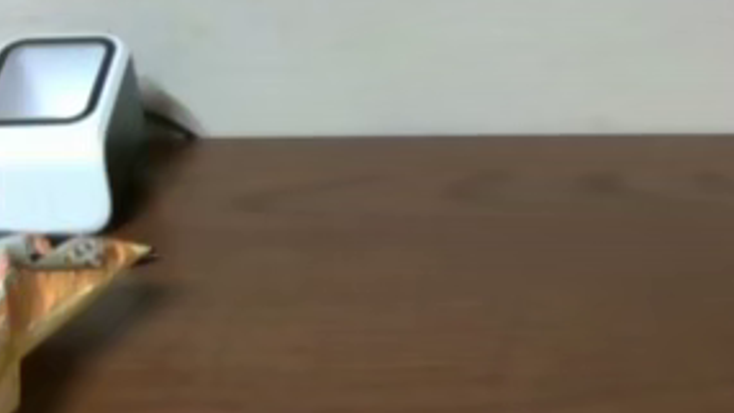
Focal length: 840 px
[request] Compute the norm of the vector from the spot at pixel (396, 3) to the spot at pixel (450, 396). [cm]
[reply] 30.8 centimetres
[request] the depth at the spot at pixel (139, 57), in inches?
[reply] 24.1 inches
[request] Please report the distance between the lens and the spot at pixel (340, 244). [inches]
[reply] 18.9 inches
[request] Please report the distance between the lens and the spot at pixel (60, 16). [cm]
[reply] 60.5 centimetres
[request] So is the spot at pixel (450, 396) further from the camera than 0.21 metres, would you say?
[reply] Yes
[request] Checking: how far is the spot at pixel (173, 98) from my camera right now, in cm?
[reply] 62.3 centimetres
